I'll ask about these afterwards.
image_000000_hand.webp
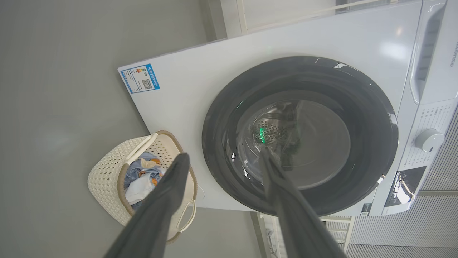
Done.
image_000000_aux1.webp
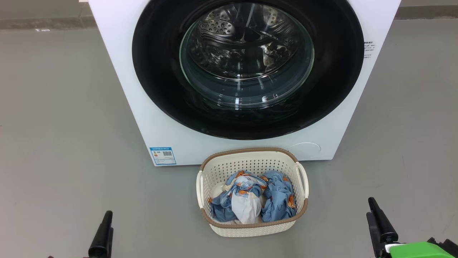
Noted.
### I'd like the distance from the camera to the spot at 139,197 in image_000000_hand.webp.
Approximately 17.9 inches.

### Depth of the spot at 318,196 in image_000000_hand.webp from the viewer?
Approximately 20.4 inches.

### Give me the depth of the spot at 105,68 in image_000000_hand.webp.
Approximately 18.9 inches.

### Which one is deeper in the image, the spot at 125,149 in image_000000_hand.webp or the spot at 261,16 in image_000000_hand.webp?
The spot at 261,16 in image_000000_hand.webp.

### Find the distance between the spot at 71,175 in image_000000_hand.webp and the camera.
Approximately 14.9 inches.

